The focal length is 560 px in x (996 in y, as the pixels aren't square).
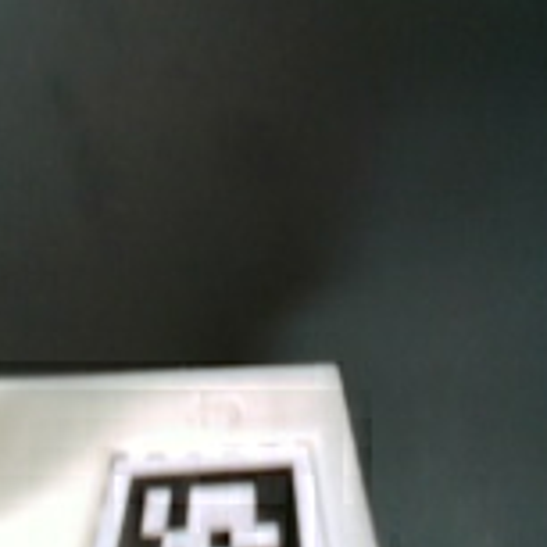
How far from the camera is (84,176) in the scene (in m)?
0.108

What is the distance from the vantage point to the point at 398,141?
108mm

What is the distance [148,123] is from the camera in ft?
0.349

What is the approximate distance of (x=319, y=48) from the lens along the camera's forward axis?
0.105 m

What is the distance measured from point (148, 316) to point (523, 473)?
0.080 meters

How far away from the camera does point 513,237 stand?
11.2 cm

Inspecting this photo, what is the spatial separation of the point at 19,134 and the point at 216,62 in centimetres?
3.8

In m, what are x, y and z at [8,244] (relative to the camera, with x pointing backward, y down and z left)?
(-0.109, -0.003, 0.051)

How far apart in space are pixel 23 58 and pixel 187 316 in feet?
0.132

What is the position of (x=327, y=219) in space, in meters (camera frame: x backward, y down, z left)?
(-0.110, -0.006, -0.010)

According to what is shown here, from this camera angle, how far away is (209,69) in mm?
105

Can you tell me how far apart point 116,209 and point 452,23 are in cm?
6.6

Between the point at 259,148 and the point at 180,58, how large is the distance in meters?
0.017

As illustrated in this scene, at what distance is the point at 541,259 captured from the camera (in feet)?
0.370

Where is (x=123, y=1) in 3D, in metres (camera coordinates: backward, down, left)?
(-0.103, -0.028, 0.027)

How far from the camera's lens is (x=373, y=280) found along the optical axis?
0.369ft

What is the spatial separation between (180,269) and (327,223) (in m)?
0.029

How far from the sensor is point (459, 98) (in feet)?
0.352
